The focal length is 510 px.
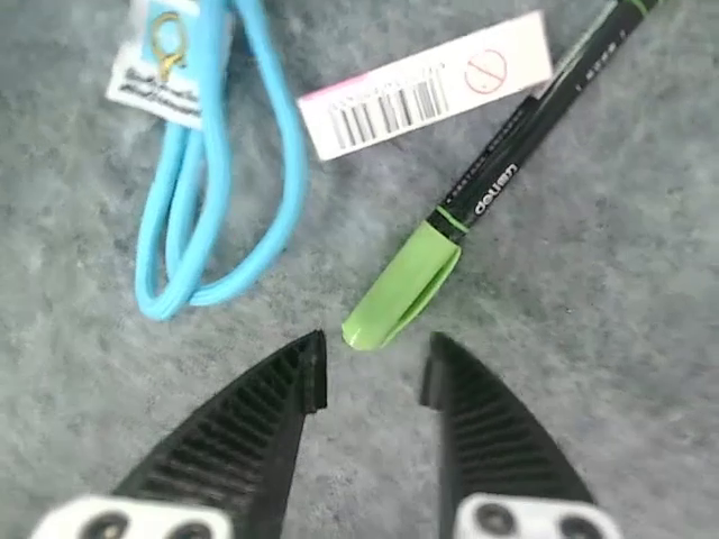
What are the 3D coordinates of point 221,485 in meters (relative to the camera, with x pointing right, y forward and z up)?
(-0.024, 0.083, -0.035)

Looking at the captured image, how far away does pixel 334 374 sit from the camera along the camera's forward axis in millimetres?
157

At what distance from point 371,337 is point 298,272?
2.9 cm

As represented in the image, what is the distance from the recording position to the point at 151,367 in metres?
0.156

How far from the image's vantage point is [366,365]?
0.156 meters

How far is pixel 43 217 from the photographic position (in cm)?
14.3

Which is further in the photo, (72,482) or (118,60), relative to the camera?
(72,482)

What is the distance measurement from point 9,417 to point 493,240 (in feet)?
0.529

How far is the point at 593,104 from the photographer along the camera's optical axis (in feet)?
0.442

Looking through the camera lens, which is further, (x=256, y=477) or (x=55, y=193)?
(x=55, y=193)

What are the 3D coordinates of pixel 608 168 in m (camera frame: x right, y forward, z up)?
(0.065, 0.139, 0.028)

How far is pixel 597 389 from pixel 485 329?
1.61 inches

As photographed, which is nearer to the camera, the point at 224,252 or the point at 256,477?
the point at 256,477

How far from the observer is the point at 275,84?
5.02 inches

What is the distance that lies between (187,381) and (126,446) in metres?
0.032

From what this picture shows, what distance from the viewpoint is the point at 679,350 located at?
15.4cm

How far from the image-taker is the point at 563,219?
14.3 cm
